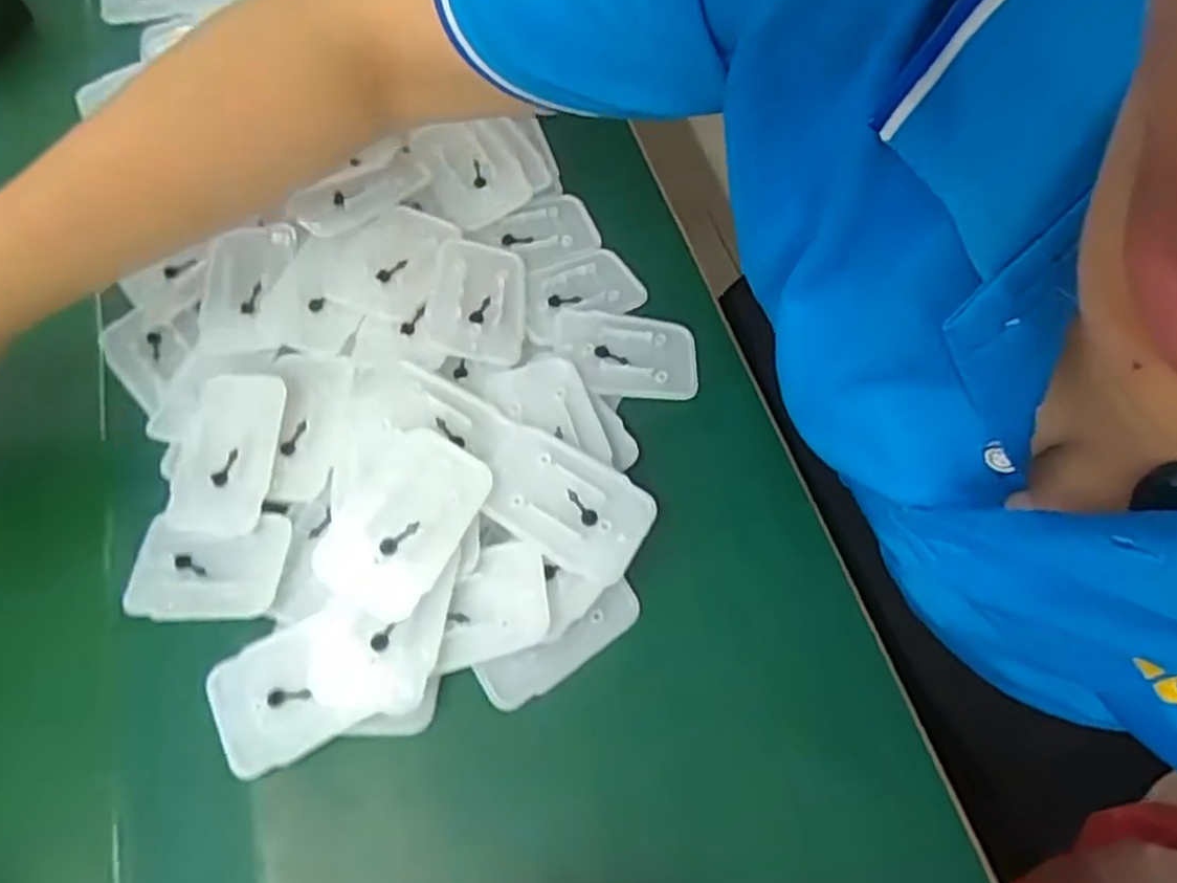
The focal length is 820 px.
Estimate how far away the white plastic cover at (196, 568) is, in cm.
33.7
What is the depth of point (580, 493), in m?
0.33
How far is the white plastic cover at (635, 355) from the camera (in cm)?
38.3
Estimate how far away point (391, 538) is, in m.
0.32
